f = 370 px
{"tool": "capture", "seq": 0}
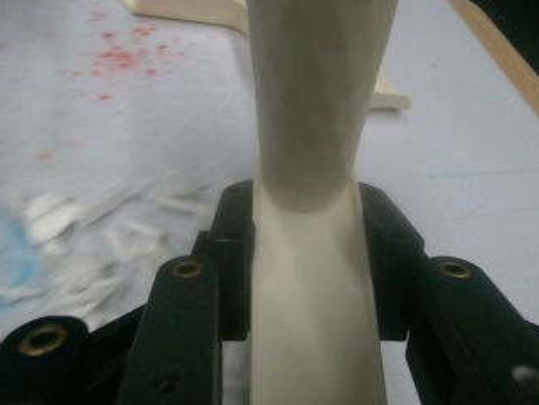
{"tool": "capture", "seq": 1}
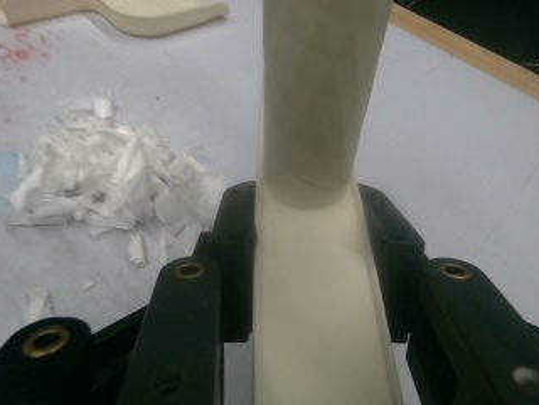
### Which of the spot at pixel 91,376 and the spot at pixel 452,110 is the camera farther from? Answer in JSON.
{"result": "spot at pixel 452,110"}

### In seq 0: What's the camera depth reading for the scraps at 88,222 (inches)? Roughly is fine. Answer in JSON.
{"result_in": 6}

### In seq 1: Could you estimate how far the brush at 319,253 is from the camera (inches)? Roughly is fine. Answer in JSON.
{"result_in": 3}

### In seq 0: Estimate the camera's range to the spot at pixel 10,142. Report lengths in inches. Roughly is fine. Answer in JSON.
{"result_in": 6}

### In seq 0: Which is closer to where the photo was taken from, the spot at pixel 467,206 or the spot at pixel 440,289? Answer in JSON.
{"result": "spot at pixel 440,289"}

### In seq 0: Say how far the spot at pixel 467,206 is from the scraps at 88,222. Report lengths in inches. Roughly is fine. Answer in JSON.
{"result_in": 8}

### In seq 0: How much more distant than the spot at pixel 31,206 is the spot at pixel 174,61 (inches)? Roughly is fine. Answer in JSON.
{"result_in": 3}

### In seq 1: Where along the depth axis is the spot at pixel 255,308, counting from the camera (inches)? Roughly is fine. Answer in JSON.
{"result_in": 3}

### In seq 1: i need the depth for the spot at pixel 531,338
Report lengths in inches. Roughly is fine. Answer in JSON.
{"result_in": 2}

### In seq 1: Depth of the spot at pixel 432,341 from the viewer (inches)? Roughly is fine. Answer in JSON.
{"result_in": 3}

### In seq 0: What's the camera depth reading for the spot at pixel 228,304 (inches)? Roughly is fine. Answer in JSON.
{"result_in": 3}

